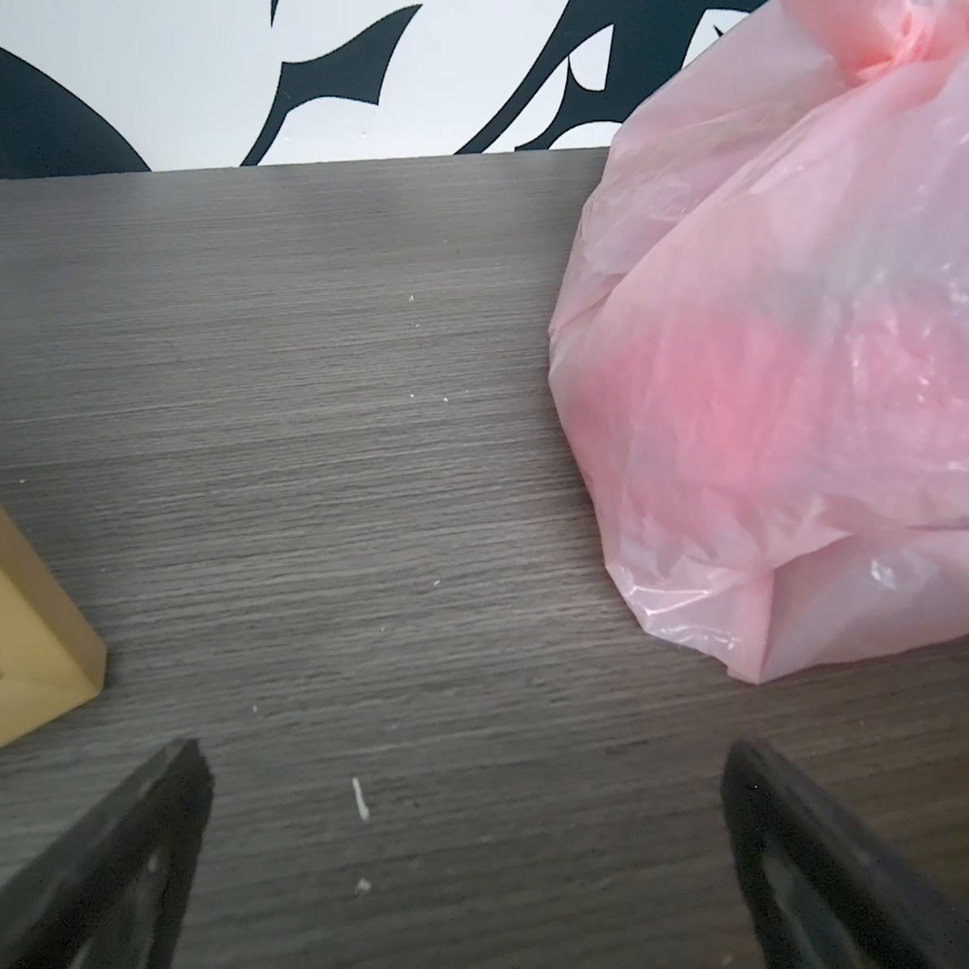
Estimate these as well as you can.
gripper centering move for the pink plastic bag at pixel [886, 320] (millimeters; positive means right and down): (86, -64)
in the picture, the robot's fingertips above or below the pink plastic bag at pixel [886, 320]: below
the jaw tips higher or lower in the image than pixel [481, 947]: higher
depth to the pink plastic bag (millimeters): 107
